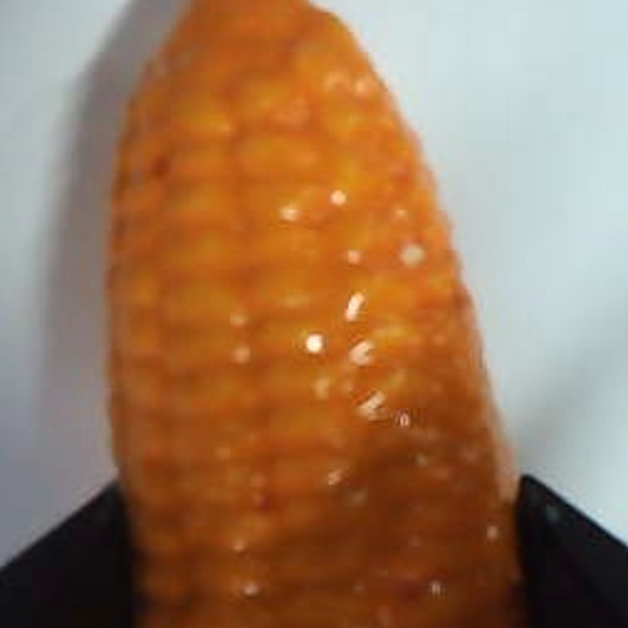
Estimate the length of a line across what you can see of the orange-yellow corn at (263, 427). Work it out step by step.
True span: about 4.0 cm
Opposite edges: (116, 437), (493, 412)
Apparent span = sqrt((493 - 116)^2 + (437 - 412)^2) = 378 px
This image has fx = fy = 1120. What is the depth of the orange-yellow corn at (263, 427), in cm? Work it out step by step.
Depth = focal length * true span / apparent span = 1120 * 4.0 / 378 = 11.9 cm
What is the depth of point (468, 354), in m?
0.12
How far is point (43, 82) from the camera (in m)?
0.14
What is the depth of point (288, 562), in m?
0.11
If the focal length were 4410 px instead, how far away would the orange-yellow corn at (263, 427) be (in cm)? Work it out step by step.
Depth = focal length * true span / apparent span = 4410 * 4.0 / 378 = 46.7 cm
